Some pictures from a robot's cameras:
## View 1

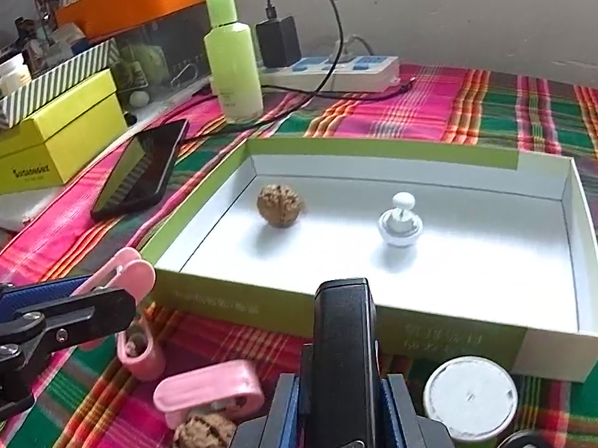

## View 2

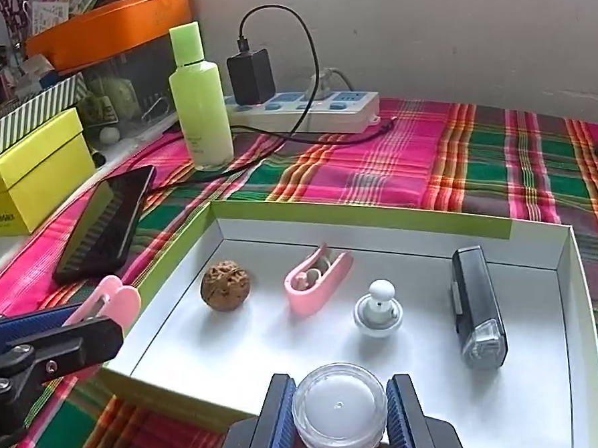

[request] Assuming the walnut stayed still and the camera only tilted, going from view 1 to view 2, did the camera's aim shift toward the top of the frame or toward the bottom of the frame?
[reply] Toward the top of the frame
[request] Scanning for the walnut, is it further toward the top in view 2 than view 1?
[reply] No
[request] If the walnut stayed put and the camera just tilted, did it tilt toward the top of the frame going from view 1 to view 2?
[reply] Yes
